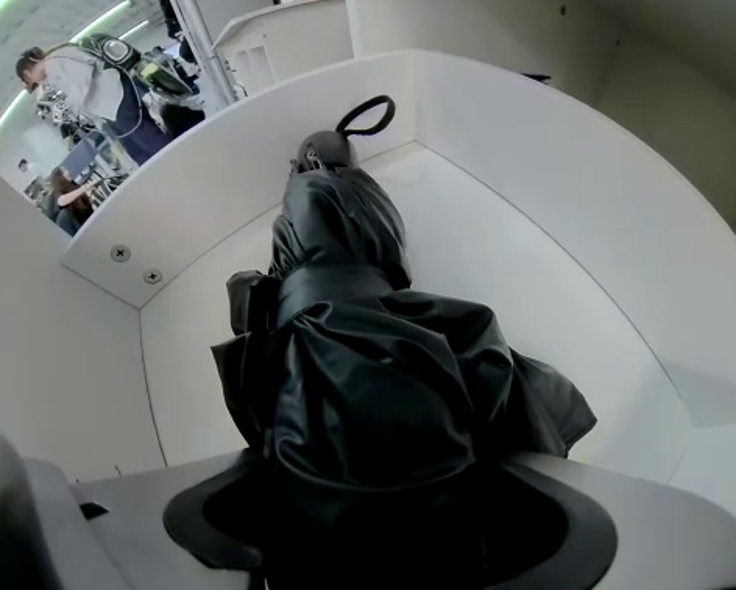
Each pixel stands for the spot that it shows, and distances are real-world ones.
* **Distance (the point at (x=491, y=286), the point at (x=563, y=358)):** 5.5 centimetres
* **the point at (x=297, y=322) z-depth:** 9.5 centimetres
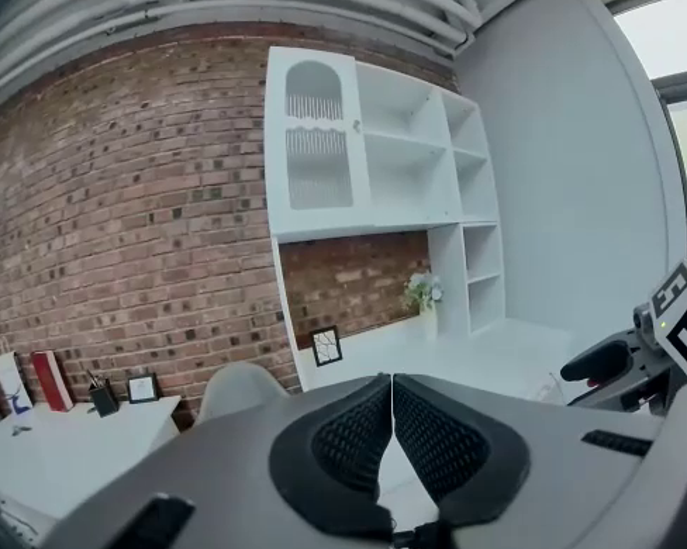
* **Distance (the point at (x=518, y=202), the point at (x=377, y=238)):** 89.4 centimetres
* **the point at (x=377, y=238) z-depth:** 99.4 centimetres
